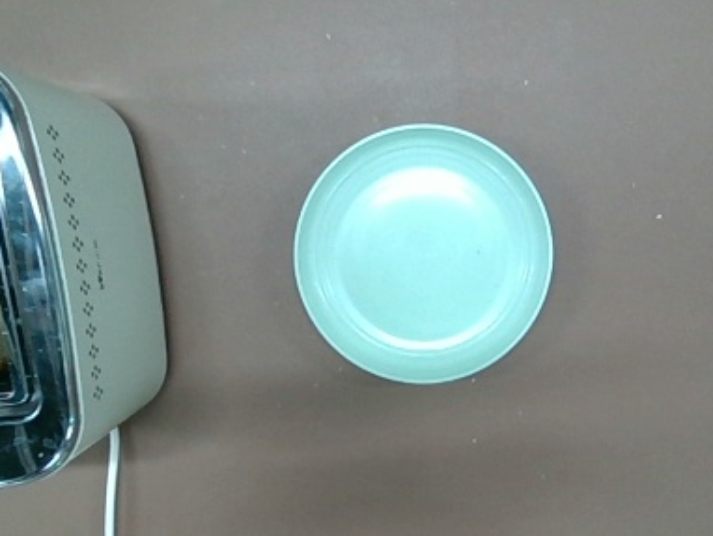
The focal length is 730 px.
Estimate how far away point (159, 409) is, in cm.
60.1
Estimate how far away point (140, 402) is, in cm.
54.4
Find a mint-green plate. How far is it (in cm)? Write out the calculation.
Location: (424, 228)
Edge pixels: (295, 253), (551, 253)
Span in pixels = 551 - 295 = 256 px
Real span ~ 19.7 cm
Distance = focal length * real span / span in pixels = 730 * 19.7 / 256 = 56.2 cm
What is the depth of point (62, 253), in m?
0.42
